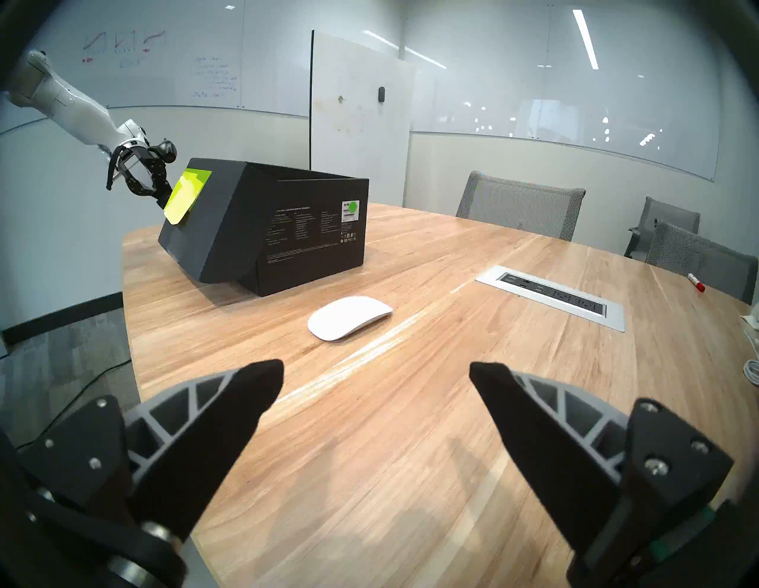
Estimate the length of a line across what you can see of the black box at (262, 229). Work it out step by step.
Physical size ≈ 28.7 cm
Endpoints: (183, 218), (364, 244)
Apparent size = √((364 - 183)² + (244 - 218)²) = 183 px
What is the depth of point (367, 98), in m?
2.24
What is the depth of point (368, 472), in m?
0.18
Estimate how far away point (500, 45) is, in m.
2.11
